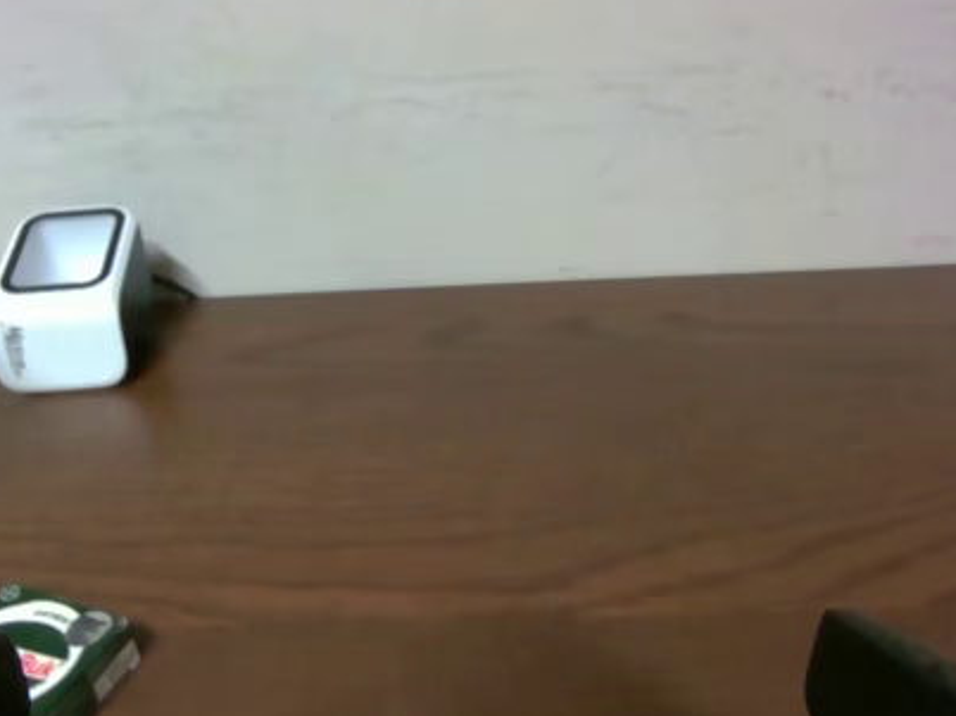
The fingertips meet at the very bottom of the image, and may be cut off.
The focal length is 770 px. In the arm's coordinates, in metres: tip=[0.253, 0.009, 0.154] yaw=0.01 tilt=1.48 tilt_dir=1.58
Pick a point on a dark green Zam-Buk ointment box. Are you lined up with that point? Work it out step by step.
Dark green Zam-Buk ointment box: pixel (77, 645)
Going straight down, the gripper lands: below the picture
Error right in the picture ≈ -0.129 m
Error up in the picture ≈ 0.138 m
Picture right, in the arm's axes = (cos(yaw), sin(yaw)) = (cos(0.01), sin(0.01)) = (1.000, 0.010)
Picture up, in the arm's axes = (-sin(yaw), cos(yaw)) = (-0.010, 1.000)
Move = error right * picture right + error up * picture up = -0.129 * (1.000, 0.010) + 0.138 * (-0.010, 1.000) = (-0.130, 0.137) m
Target = tip + move = (0.253, 0.009) + (-0.130, 0.137) = (0.123, 0.146) m
Distance to move = sqrt((-0.130)^2 + 0.137^2) = 0.189 m
Lined up (within 0.02 m)? 0.189 >= 0.02, so no
